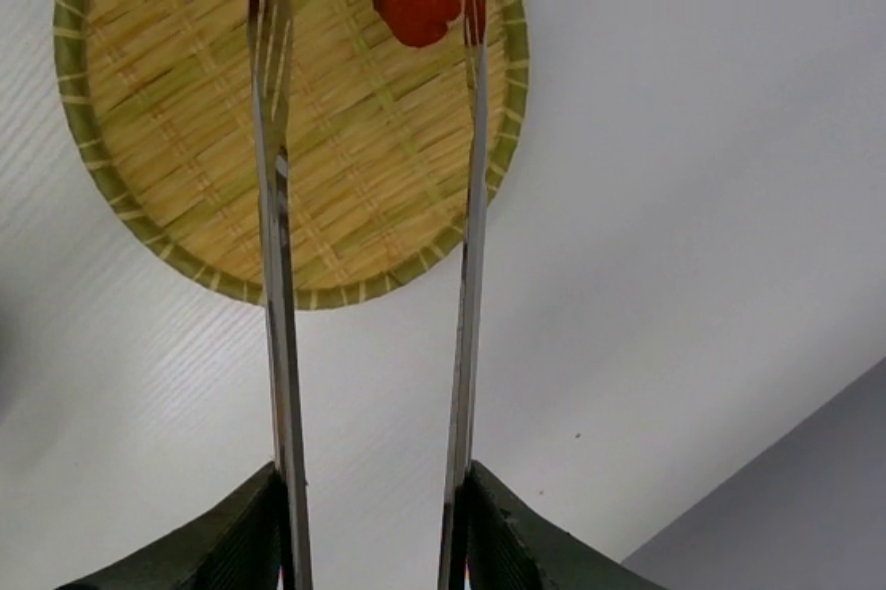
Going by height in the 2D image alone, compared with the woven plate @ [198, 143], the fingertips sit lower.
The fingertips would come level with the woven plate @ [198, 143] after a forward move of 152 millimetres.
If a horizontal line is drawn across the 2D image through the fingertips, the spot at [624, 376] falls above it.
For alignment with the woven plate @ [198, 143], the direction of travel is left.
